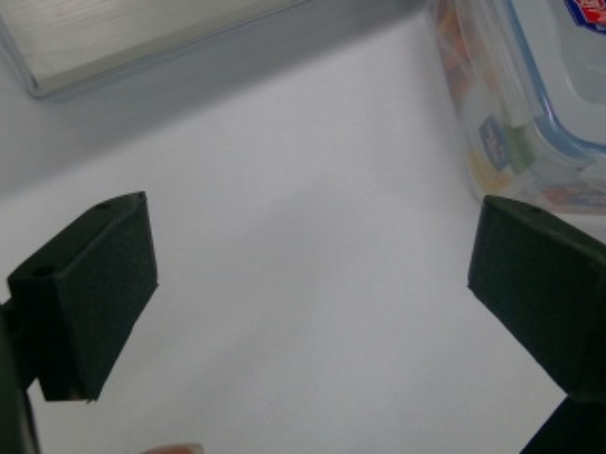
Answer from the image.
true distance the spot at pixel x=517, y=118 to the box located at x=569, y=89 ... 2.4 centimeters
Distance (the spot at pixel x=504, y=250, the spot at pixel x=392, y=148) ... 16.3 centimeters
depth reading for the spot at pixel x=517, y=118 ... 19.7 centimeters
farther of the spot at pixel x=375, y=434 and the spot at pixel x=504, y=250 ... The spot at pixel x=375, y=434
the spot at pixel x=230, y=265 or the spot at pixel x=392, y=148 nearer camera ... The spot at pixel x=230, y=265
